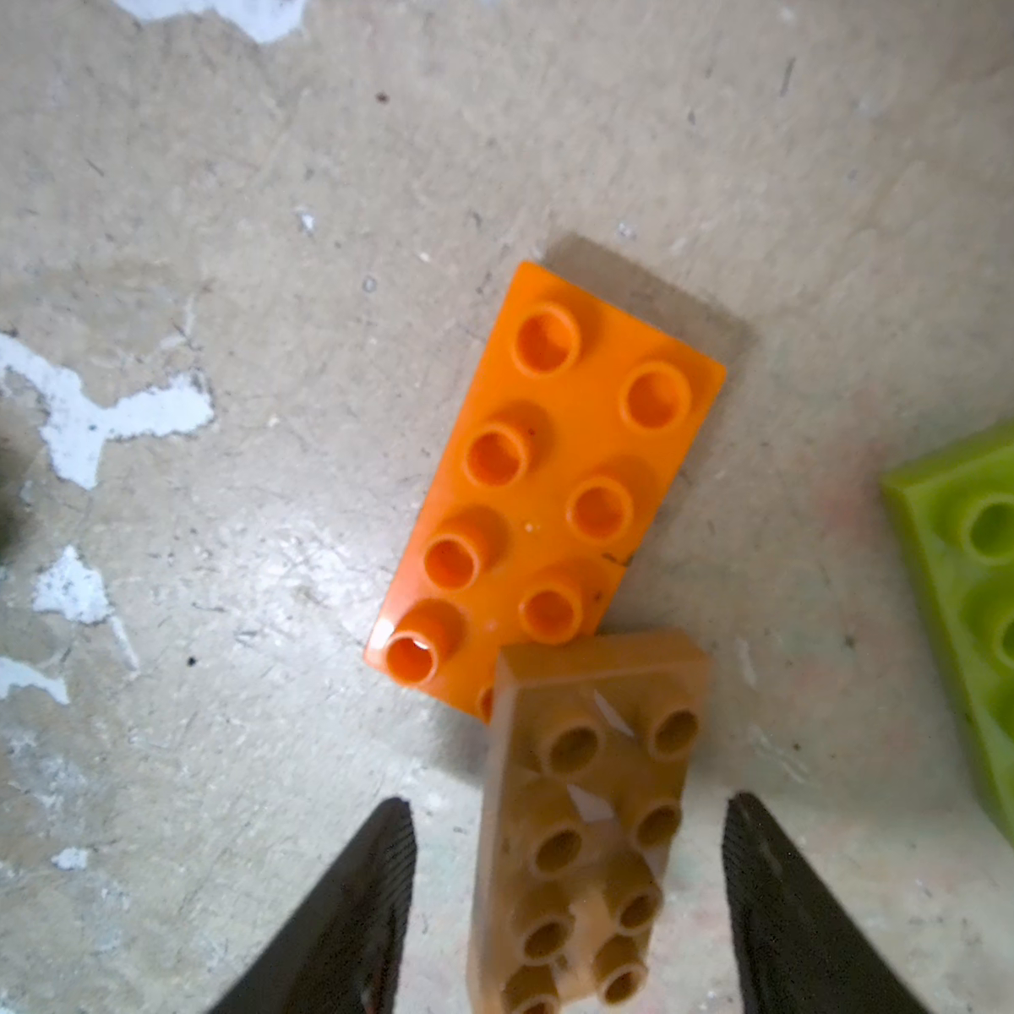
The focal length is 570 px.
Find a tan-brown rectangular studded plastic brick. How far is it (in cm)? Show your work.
Pixel: (597, 702)
Endpoints: (483, 813), (676, 831)
Apparent size = sqrt((676 - 483)^2 + (831 - 813)^2) = 194 px
Actual size: about 3.0 cm
Distance = focal length * actual size / apparent size = 570 * 3.0 / 194 = 8.8 cm
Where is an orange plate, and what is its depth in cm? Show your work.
Pixel: (592, 395)
Endpoints: (431, 695), (626, 313)
Apparent size = sqrt((626 - 431)^2 + (695 - 313)^2) = 429 px
Actual size: about 6.2 cm
Distance = focal length * actual size / apparent size = 570 * 6.2 / 429 = 8.2 cm
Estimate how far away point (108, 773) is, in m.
0.114
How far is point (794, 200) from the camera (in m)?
0.081
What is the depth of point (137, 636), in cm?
10.6
